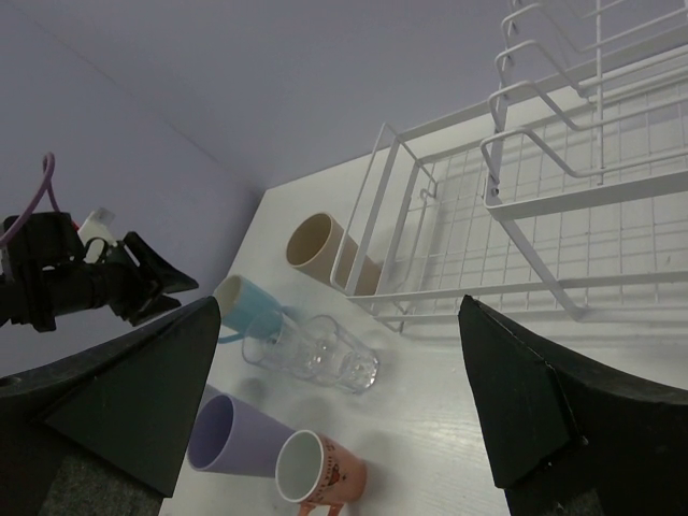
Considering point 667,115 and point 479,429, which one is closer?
point 479,429

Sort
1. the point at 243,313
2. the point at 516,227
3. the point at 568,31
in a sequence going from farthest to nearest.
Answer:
the point at 243,313, the point at 568,31, the point at 516,227

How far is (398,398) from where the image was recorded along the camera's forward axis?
19.68 inches

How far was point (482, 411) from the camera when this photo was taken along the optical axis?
12.4 cm

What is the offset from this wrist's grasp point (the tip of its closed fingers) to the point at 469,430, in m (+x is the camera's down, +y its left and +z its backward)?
(0.159, -0.123, -0.276)

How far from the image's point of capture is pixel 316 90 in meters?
0.735

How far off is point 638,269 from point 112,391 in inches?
17.71

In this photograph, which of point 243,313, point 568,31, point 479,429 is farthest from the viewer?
point 243,313

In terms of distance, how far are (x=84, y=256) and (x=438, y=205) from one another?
1.577ft

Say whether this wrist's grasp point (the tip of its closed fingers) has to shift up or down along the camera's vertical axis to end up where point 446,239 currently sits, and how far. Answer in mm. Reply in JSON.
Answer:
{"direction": "up", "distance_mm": 41}

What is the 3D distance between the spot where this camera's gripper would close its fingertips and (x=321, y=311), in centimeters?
53.1

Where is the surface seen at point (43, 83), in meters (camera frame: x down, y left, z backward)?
(-0.321, 0.575, -0.776)

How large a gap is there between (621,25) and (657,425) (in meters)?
0.615

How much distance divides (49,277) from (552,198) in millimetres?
526

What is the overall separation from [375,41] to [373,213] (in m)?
0.272

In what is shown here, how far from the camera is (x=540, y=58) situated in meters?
0.569

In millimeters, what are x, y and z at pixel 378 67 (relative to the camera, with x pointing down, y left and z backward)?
(-295, -41, -658)

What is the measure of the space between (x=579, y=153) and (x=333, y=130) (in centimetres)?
45.1

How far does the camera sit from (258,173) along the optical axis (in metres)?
1.020

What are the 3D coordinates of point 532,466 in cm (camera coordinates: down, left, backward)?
(4.4, -3.8, -8.8)

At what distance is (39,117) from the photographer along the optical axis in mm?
764

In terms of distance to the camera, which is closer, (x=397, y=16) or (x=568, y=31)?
(x=568, y=31)

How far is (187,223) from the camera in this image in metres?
0.953

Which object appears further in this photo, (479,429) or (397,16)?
(397,16)

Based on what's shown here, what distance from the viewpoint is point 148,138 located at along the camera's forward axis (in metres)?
0.912

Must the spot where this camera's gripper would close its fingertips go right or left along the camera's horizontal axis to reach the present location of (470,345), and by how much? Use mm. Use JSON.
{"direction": "right", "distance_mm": 44}

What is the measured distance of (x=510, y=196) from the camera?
54.5 centimetres
